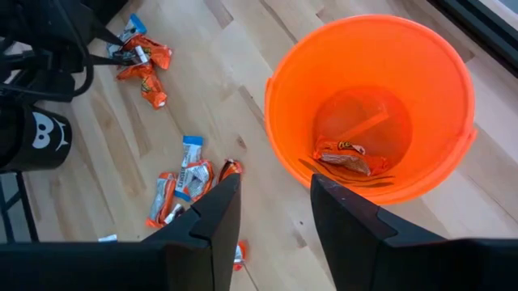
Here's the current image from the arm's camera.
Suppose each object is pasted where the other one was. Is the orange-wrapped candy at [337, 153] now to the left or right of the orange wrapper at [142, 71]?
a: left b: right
a
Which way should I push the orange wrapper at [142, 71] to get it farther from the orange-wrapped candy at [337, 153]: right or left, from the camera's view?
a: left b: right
a
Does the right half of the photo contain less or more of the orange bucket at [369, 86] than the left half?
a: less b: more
b
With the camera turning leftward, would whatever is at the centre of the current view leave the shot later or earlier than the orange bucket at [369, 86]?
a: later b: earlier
a
